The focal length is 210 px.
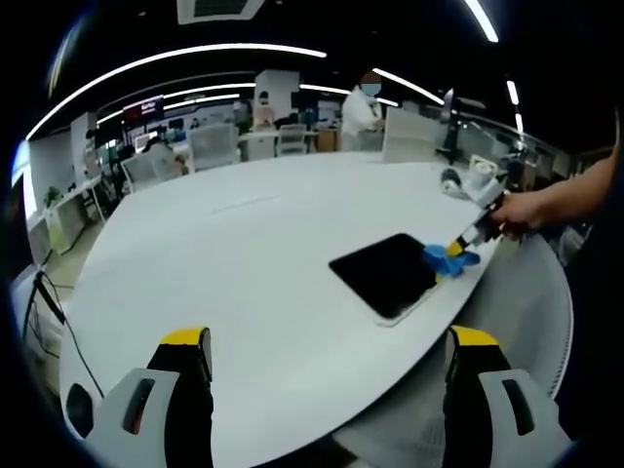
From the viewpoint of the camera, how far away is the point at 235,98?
168.25 inches

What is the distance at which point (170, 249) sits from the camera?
15.56 inches

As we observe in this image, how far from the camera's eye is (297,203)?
61.3 cm

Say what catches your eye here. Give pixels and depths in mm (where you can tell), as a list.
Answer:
- white table (234, 253): 397 mm
- person (363, 102): 1482 mm
- dark rectangular mirror (386, 274)

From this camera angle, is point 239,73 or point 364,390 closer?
point 364,390

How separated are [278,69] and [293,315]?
19.784 ft

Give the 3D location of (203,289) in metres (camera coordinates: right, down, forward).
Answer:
(-0.207, 0.089, 0.309)

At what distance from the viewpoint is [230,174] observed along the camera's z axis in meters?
0.91

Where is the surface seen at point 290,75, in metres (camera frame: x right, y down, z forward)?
(-0.869, -4.364, 4.253)

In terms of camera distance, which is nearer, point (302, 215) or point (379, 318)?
point (379, 318)

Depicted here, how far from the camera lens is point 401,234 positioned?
1.578 feet

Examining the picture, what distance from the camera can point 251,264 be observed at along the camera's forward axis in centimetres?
37.3

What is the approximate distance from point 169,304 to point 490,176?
2.008 ft

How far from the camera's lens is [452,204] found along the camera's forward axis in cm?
71.2

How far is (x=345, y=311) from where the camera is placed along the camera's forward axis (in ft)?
0.96

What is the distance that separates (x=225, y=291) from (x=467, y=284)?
0.46 meters

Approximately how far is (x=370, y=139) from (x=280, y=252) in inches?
64.95

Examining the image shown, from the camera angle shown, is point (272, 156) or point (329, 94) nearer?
point (272, 156)
